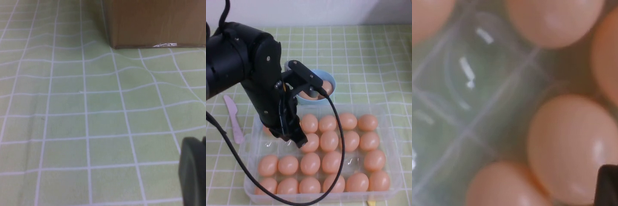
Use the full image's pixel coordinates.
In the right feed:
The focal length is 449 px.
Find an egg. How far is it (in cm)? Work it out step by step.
Pixel: (574, 147)
Endpoints: (542, 185), (603, 108)
Apparent size = sqrt((603 - 542)^2 + (185 - 108)^2) = 98 px
Real size ≈ 4.6 cm
Depth = focal length * real size / apparent size = 449 * 4.6 / 98 = 21.1 cm
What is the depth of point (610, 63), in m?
0.20
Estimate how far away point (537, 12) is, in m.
0.19
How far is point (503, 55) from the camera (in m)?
0.23
